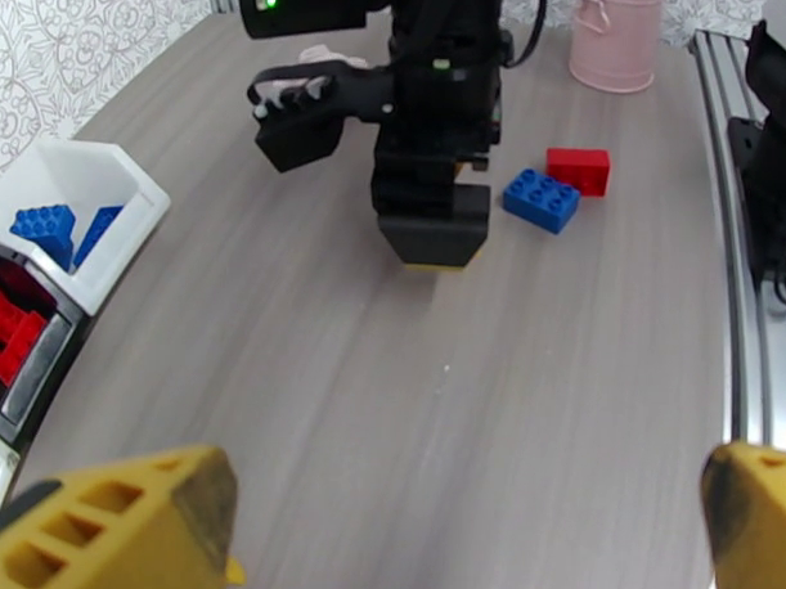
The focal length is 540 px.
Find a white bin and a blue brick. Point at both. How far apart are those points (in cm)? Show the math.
White bin: at (84, 175), depth ≈ 38.6 cm
Blue brick: at (544, 202), depth ≈ 37.8 cm
Difference across the image ≈ 39.5 cm
Depth difference = 38.6 − 37.8 = 0.8 cm
Straight-line distance = √(difference across the image² + depth difference²) = √(39.5² + 0.8²) = 39.5 cm
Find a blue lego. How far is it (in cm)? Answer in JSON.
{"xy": [48, 226], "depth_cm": 32.2}
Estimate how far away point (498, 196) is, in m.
0.41
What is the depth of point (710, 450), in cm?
26.3
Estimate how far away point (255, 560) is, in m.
0.23
